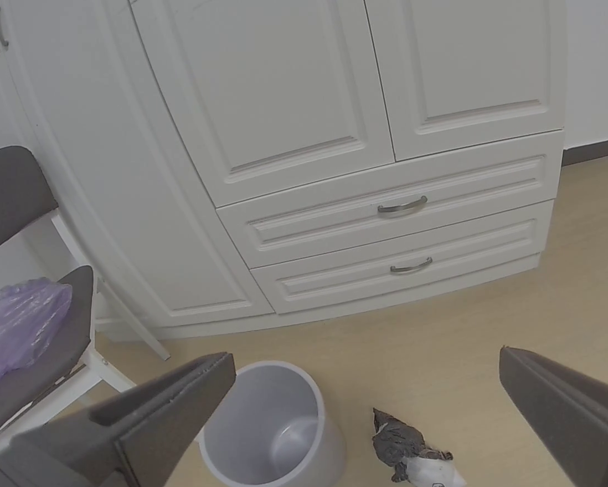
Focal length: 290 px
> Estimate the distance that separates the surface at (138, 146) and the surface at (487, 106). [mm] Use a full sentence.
The surface at (487, 106) lies at a distance from the surface at (138, 146) of about 711 mm.
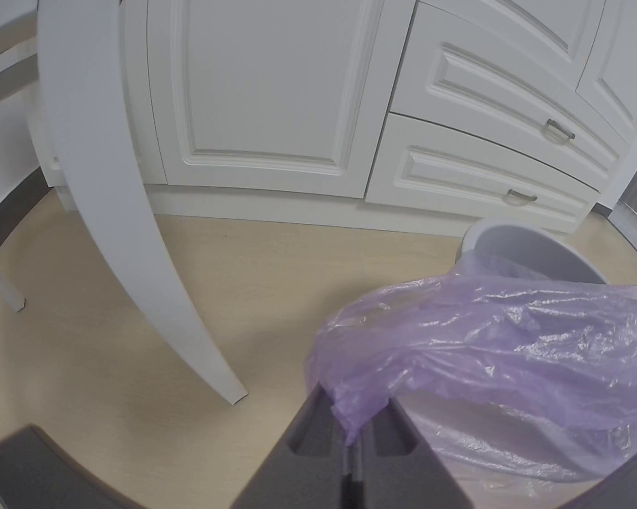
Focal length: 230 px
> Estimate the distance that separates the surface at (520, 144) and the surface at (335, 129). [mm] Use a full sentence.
The surface at (335, 129) lies at a distance from the surface at (520, 144) of about 391 mm.
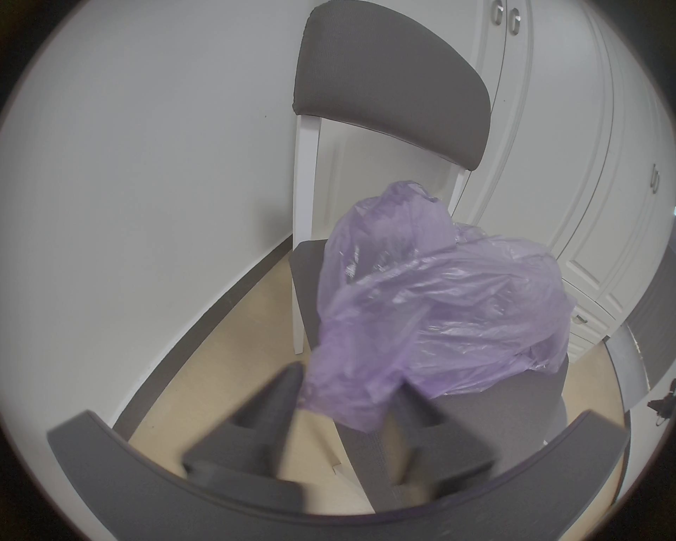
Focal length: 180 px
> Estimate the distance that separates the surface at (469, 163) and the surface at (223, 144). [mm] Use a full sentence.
The surface at (223, 144) lies at a distance from the surface at (469, 163) of about 598 mm.
